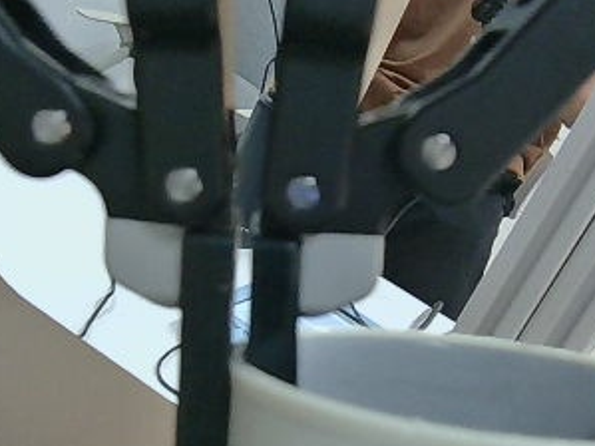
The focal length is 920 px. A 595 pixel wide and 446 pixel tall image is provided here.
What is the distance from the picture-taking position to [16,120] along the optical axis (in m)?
0.120

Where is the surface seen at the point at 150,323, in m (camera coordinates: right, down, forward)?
(-0.142, 0.097, 0.881)

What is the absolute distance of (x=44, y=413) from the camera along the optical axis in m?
0.522

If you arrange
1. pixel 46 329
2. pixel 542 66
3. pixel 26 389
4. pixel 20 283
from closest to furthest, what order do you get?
pixel 542 66 → pixel 26 389 → pixel 46 329 → pixel 20 283

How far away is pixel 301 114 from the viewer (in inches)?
4.80

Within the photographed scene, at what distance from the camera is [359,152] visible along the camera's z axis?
0.416ft

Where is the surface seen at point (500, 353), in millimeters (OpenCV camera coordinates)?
(34, 22, 153)

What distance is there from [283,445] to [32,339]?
0.500m

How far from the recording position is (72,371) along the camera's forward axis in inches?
22.41

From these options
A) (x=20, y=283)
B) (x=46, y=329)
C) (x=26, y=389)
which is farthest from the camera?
(x=20, y=283)

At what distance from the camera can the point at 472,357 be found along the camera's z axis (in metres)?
0.154

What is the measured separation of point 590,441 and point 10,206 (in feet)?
2.967

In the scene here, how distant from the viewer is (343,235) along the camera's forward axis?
0.424 ft

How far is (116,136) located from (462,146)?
0.151 feet

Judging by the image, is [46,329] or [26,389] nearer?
[26,389]

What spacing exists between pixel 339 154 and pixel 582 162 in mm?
334

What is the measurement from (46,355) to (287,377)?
0.473m

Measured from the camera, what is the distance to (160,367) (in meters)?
0.819

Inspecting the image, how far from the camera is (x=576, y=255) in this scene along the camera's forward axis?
439 mm

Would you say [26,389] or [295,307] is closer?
[295,307]

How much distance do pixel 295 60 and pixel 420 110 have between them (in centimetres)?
1.8

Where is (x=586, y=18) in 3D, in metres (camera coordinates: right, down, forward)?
(0.037, -0.026, 0.120)
